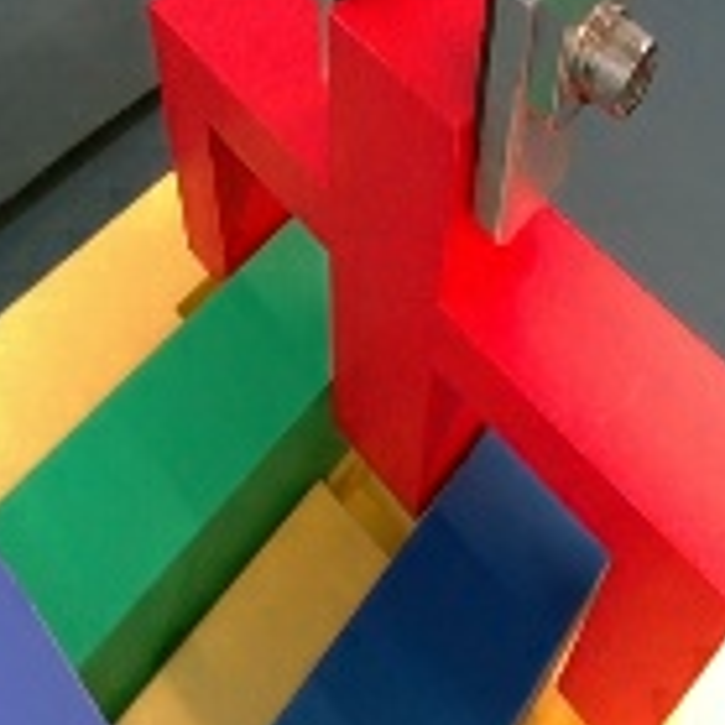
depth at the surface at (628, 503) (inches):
5.2
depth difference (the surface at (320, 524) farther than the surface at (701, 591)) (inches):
3.5
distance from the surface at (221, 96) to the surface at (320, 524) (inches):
3.5
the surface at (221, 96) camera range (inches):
7.0
